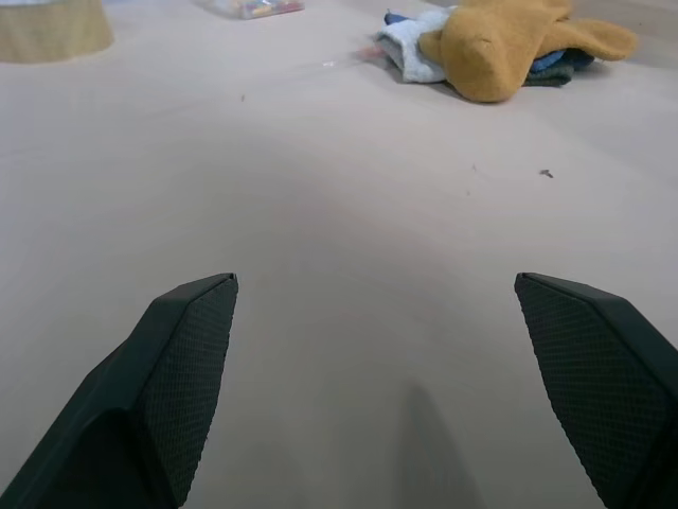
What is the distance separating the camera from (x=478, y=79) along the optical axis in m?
0.292

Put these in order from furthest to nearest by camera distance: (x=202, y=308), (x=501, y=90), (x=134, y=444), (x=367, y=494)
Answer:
(x=501, y=90), (x=367, y=494), (x=202, y=308), (x=134, y=444)

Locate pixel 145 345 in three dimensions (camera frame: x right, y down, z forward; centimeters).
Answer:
(-3.1, 1.4, 6.6)

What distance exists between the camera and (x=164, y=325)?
0.229ft

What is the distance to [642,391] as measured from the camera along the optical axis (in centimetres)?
6.1

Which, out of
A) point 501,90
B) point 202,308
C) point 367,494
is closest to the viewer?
point 202,308

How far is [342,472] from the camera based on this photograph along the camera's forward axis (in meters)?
0.110

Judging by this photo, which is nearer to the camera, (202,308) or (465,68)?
(202,308)

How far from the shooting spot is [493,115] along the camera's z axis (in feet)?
0.939

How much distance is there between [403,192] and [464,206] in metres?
0.032

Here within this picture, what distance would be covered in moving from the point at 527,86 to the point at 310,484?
32.8 cm

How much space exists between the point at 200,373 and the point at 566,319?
2.80 inches

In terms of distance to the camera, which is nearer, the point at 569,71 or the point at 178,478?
the point at 178,478

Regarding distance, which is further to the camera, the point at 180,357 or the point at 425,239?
the point at 425,239

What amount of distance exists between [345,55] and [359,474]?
1.221 ft

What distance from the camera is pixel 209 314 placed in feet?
0.276

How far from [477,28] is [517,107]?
2.75 inches

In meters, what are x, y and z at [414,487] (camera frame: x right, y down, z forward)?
(0.019, 0.059, 0.108)

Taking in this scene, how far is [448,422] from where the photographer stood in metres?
0.121

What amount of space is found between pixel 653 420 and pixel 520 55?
12.42 inches

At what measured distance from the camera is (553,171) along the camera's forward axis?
0.230 metres

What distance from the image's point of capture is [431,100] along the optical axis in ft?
1.012

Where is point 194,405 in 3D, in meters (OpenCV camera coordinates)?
(-0.026, 0.026, 0.073)
